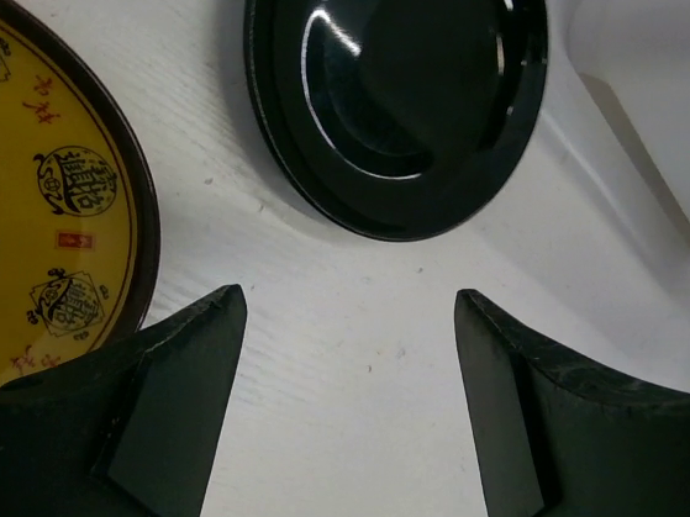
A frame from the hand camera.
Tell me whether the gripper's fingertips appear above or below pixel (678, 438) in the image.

Above.

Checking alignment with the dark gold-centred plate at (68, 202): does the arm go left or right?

Left.

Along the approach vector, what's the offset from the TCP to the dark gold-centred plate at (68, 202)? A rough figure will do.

~22 mm.

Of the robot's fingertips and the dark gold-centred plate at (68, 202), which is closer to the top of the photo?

The dark gold-centred plate at (68, 202).

